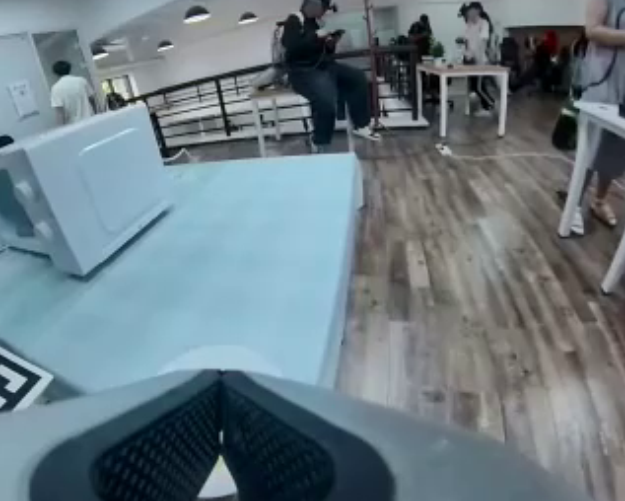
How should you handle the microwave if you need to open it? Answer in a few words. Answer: Pull the door gently, without tipping it.
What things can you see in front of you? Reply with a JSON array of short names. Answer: ["microwave", "table with light blue cover", "people", "white-legged tables", "railing", "wood-look floor", "ceiling lamps", "black and white marker"]
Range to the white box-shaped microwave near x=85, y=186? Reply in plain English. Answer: It's about 0.382 meters away.
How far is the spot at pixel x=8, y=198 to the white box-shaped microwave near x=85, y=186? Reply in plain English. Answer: Around 0.374 meters, point to point.
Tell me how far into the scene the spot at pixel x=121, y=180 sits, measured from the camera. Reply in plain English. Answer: It's 0.460 meters away.
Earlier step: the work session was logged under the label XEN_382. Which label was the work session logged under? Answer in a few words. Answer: XEN_382
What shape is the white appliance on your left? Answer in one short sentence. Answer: It is shaped like a rectangular box.
